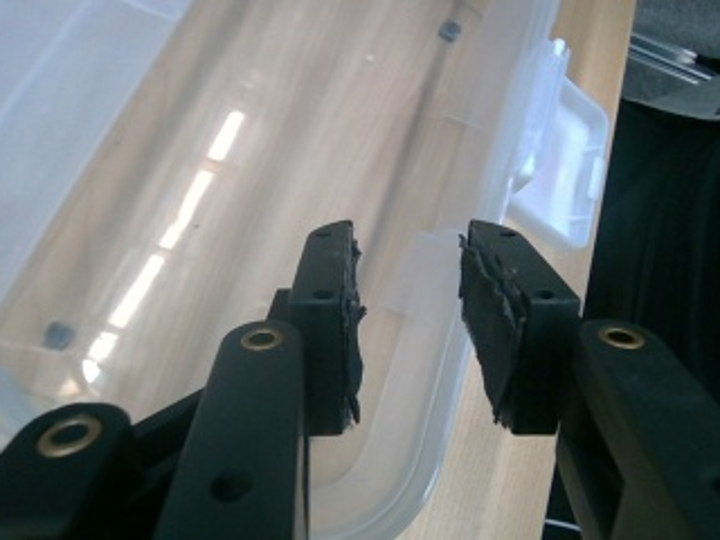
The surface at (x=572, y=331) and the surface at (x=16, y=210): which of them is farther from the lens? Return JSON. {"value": "surface at (x=16, y=210)"}
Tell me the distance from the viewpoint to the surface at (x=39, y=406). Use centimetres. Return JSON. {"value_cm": 21.3}
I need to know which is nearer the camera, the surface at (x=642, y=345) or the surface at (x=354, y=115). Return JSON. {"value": "surface at (x=642, y=345)"}
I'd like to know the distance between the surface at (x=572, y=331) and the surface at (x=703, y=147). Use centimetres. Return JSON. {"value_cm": 31.3}
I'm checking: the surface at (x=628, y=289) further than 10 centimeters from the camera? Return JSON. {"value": true}
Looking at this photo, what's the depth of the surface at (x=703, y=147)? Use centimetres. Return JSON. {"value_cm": 31.1}
